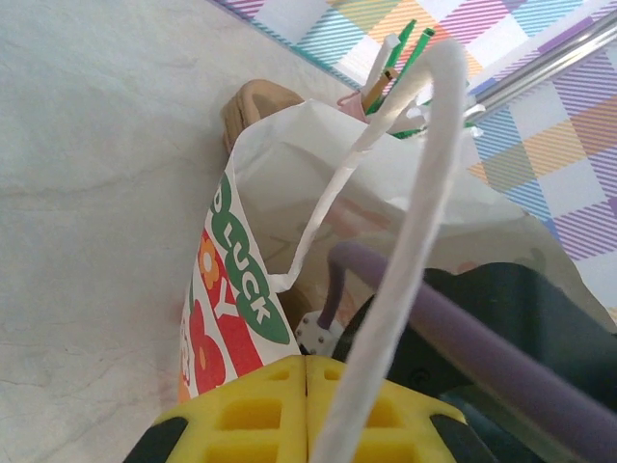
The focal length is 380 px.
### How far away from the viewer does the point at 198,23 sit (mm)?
490 mm

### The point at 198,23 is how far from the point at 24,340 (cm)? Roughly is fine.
42 cm

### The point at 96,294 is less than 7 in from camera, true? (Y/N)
N

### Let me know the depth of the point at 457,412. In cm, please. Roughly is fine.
6 cm

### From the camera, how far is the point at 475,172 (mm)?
838 mm

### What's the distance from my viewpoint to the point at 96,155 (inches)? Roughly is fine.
13 in

